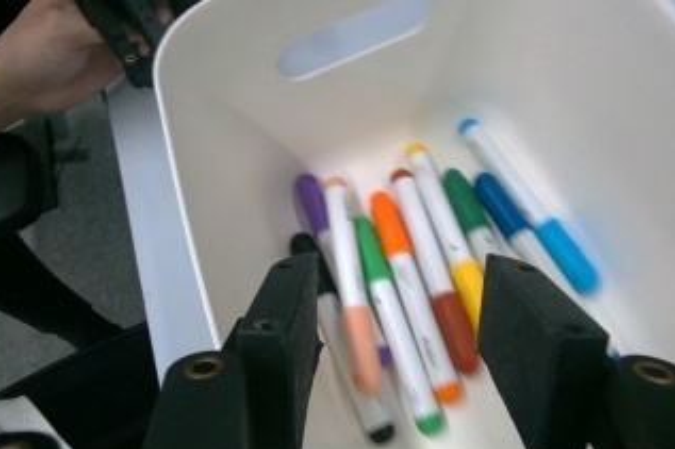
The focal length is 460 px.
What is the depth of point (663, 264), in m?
0.219
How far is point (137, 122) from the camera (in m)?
0.367
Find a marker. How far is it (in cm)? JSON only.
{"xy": [556, 241], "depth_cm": 26.2}
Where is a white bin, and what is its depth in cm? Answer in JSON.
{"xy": [654, 154], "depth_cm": 20.0}
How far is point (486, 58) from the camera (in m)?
0.265
